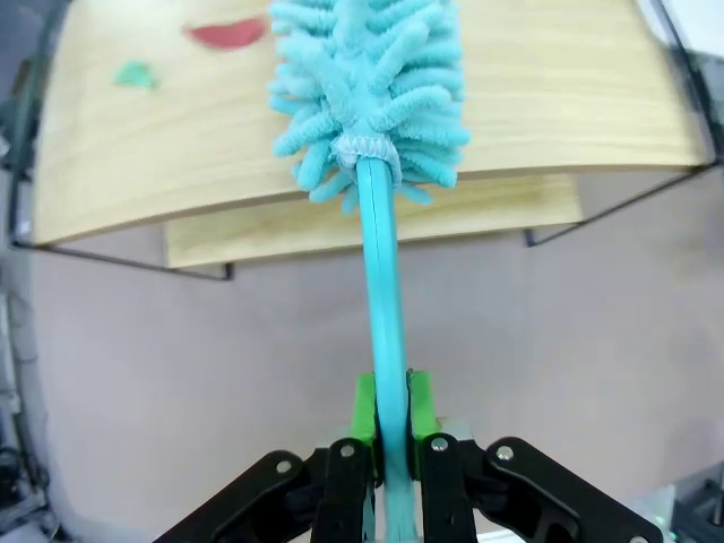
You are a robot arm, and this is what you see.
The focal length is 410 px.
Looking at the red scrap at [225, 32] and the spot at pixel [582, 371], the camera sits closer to the red scrap at [225, 32].
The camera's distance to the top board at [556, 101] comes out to 0.172 metres.
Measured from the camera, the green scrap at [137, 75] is 0.191 metres away.
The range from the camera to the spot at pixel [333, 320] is 0.516 metres.
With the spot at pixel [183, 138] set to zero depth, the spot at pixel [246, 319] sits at 0.337 metres.
